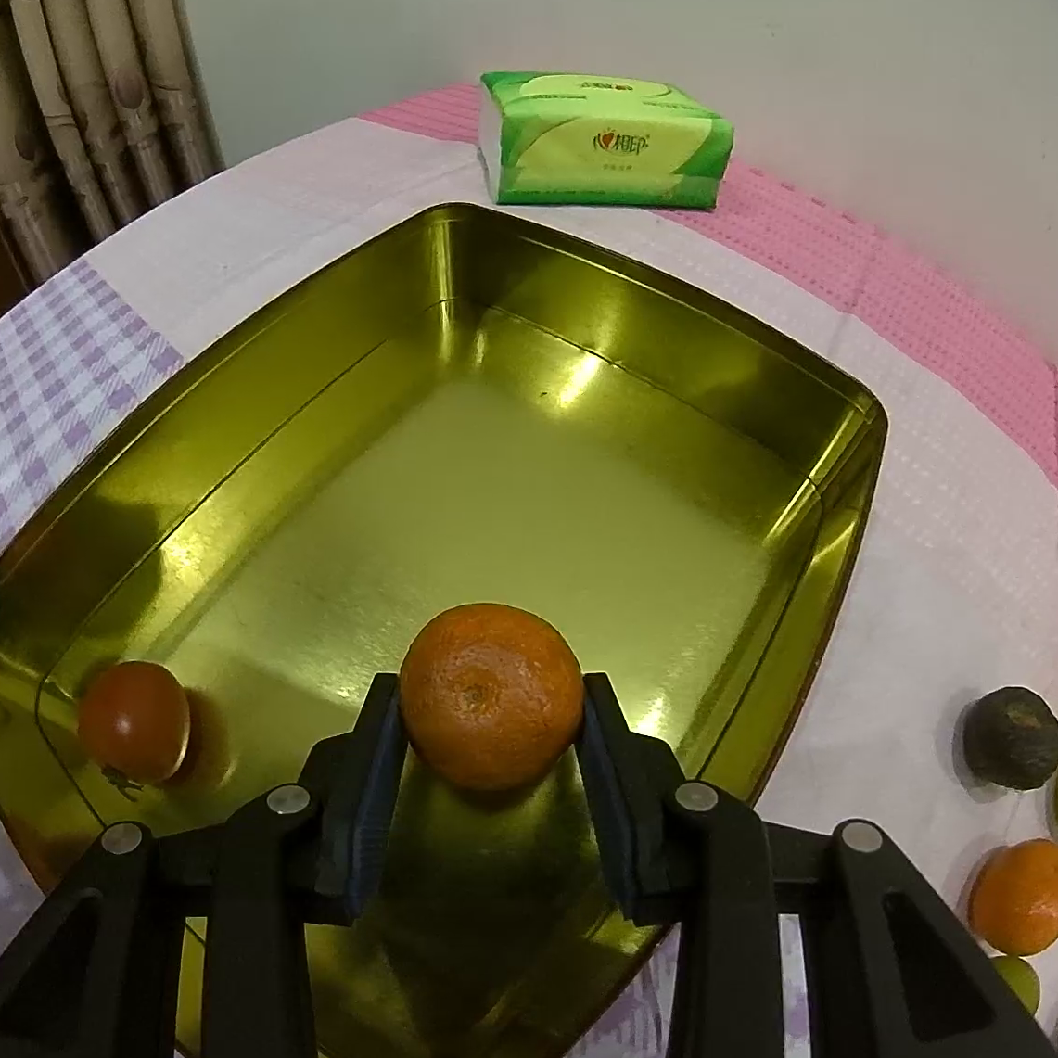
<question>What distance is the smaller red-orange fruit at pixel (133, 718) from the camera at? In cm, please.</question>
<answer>11.7</answer>
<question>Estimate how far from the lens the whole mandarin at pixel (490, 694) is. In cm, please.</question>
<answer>9.8</answer>
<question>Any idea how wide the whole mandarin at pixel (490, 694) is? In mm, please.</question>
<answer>36</answer>
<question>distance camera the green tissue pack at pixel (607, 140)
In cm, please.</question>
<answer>24.1</answer>
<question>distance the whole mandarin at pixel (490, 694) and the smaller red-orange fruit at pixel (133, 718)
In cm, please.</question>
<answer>9.2</answer>
